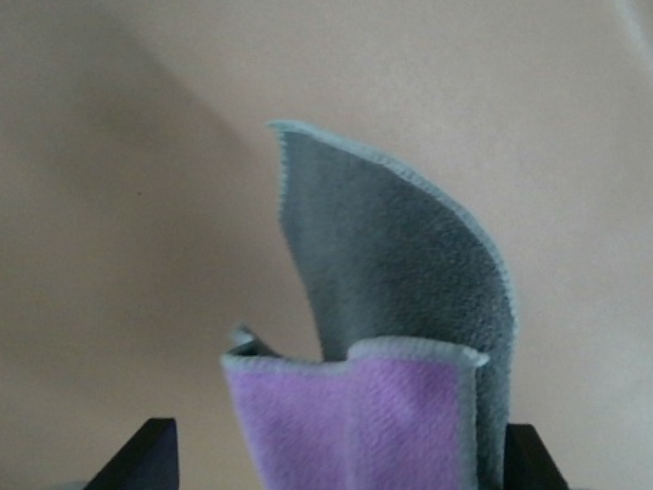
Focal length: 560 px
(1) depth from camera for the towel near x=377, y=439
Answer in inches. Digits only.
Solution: 6.4
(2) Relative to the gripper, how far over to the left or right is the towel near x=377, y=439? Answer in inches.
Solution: right: 0.4
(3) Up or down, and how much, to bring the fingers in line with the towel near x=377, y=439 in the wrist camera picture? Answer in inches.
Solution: up: 0.2
